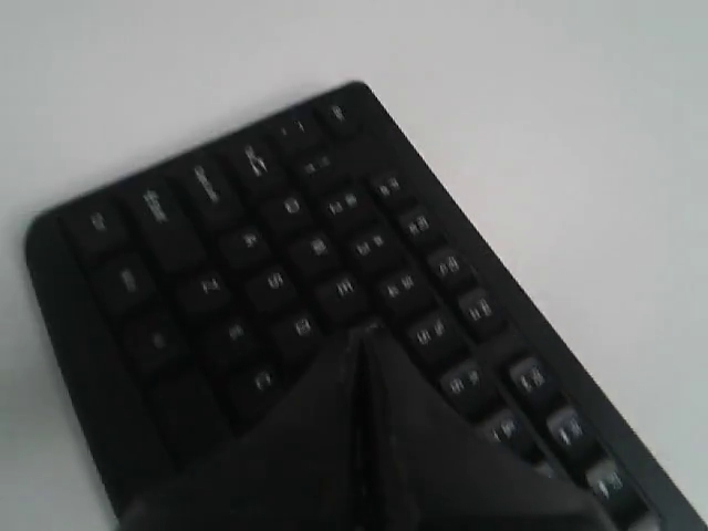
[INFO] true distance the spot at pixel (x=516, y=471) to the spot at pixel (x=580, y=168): 7.9 inches
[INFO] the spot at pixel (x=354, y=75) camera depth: 9.6 inches
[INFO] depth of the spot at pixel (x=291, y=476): 2.4 inches
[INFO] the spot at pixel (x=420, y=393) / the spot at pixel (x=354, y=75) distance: 7.3 inches
